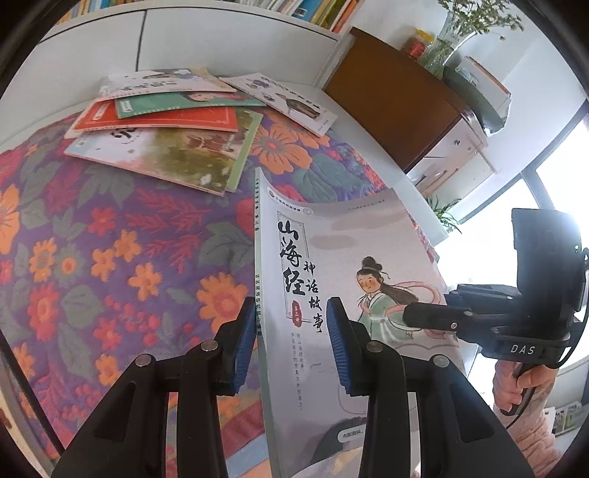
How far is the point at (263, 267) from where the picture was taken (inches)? 5.6 inches or so.
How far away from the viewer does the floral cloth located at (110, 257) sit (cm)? The camera is 15.2 centimeters from the floral cloth located at (110, 257).
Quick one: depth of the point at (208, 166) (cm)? Maybe 22.9 centimeters.
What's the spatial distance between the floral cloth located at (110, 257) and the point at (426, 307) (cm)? ~26.0 centimeters
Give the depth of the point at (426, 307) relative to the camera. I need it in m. That's 0.138 meters.
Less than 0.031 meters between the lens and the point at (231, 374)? no
